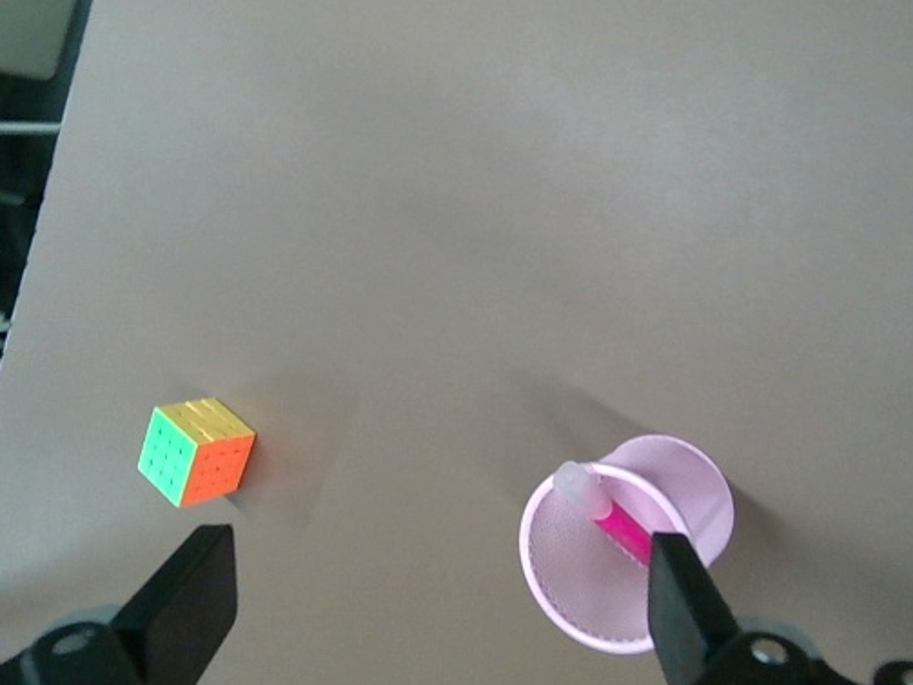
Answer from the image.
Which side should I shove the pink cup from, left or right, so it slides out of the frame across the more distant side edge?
right

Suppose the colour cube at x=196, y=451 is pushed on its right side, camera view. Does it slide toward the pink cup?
no

